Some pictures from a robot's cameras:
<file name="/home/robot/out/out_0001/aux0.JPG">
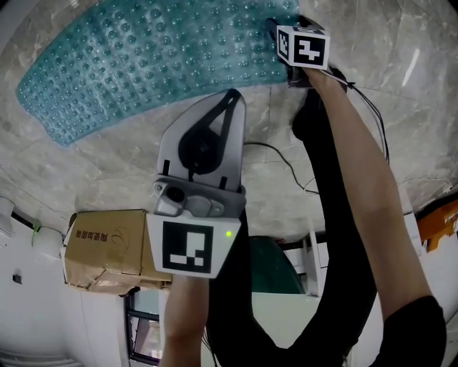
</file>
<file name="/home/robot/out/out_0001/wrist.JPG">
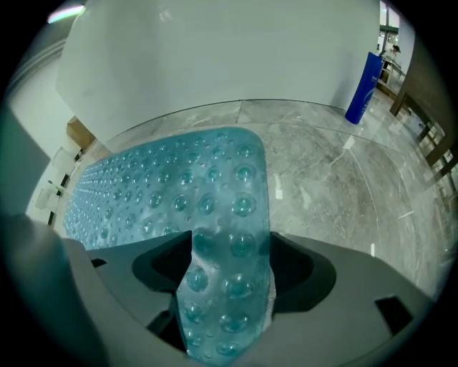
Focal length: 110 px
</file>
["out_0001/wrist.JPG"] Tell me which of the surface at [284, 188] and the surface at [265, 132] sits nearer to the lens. the surface at [284, 188]
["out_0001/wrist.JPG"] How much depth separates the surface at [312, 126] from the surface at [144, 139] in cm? The gap is 10.0cm.
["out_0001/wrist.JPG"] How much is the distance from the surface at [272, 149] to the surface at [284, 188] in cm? approx 6.5cm
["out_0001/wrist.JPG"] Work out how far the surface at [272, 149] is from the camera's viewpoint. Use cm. 15.2cm from the camera.
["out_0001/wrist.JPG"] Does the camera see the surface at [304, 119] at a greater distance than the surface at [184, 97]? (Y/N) N
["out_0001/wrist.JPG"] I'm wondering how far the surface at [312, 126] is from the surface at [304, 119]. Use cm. Somewhere around 2.7cm.
